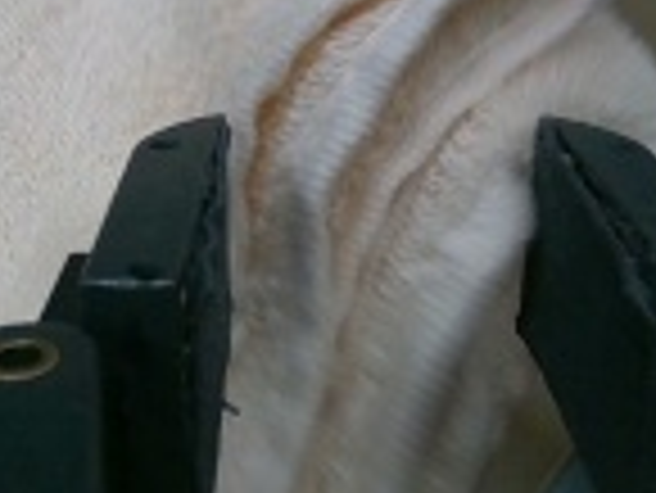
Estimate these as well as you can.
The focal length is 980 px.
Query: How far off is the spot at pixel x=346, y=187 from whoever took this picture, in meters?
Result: 0.104 m
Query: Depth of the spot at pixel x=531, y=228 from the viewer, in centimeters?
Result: 10.0 cm
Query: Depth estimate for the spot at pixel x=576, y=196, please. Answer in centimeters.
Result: 8.9 cm
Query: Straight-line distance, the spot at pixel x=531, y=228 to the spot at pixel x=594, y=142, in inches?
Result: 0.4 in
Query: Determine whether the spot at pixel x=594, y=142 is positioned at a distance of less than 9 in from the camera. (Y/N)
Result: Y
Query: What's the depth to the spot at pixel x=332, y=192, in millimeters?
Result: 102 mm
